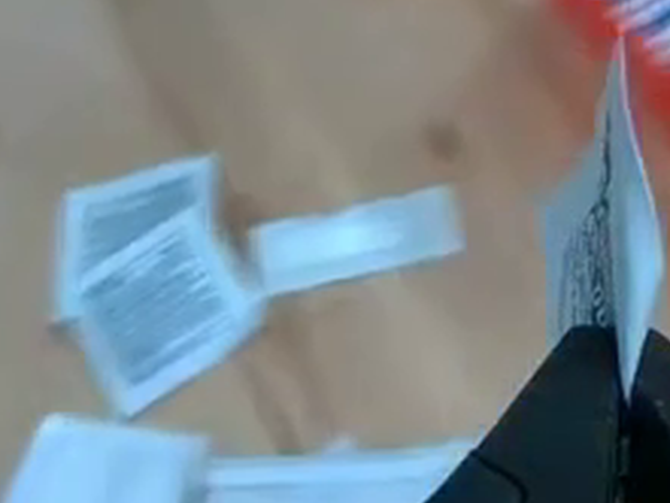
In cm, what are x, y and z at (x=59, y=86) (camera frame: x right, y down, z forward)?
(-9.3, -5.8, 36.9)

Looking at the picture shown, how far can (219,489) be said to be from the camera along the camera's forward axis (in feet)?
0.898

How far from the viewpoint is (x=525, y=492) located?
0.226 feet

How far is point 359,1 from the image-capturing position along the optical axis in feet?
1.146

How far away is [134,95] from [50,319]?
84 mm

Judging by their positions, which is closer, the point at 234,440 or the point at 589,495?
the point at 589,495

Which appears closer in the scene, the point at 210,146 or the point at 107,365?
the point at 107,365

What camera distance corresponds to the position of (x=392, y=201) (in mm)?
304

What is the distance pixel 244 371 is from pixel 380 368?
0.130 feet

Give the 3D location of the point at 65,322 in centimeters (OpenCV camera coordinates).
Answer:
(-7.8, 2.1, 31.7)

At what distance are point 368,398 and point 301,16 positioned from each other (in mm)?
147

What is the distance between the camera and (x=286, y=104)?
1.101 feet

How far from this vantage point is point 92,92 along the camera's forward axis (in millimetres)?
364

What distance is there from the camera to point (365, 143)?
31.8cm

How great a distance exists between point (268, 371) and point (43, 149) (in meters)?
0.123

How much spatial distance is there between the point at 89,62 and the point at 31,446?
0.463ft

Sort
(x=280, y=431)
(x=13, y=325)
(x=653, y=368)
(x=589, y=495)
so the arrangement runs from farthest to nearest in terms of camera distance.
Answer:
(x=13, y=325) > (x=280, y=431) > (x=653, y=368) > (x=589, y=495)

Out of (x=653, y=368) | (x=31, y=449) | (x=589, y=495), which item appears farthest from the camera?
(x=31, y=449)

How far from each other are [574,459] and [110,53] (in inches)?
12.77

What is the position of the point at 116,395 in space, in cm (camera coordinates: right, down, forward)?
(-5.9, 4.0, 29.9)

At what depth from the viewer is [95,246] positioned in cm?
32.9

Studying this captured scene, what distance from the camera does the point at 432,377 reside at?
0.272m

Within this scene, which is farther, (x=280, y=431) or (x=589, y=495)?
(x=280, y=431)
